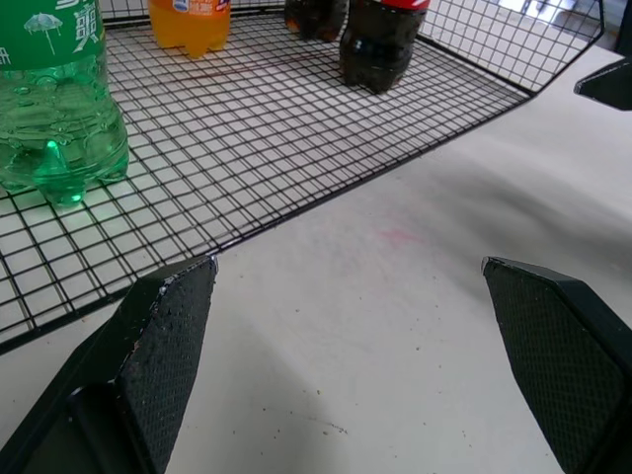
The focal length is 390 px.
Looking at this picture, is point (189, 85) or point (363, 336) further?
point (189, 85)

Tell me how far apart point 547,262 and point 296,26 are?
1.031 feet

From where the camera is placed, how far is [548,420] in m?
0.075

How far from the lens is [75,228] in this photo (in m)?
0.176

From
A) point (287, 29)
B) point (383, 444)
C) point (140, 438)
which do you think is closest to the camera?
point (140, 438)

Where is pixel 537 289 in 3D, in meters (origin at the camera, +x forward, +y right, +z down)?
(0.080, 0.046, 0.011)

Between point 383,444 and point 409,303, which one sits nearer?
point 383,444

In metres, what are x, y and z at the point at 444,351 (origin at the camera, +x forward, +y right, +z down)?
(0.165, 0.055, 0.048)

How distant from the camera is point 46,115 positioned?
16.1cm

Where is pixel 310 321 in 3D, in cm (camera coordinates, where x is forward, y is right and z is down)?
(16.4, -0.2, 3.5)

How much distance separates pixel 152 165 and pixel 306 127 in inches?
4.24

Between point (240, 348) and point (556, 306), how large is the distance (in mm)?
111

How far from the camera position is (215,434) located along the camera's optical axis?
0.414 feet

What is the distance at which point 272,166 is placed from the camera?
235 mm

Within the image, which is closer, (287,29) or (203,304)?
(203,304)

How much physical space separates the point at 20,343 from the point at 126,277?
42 mm

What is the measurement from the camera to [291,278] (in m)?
0.178

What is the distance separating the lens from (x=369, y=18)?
0.964ft

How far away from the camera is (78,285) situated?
0.509 feet

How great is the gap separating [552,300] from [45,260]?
181mm

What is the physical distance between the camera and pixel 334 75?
344mm

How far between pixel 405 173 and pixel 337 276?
10.5 cm

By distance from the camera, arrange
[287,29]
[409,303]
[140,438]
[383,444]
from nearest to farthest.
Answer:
1. [140,438]
2. [383,444]
3. [409,303]
4. [287,29]
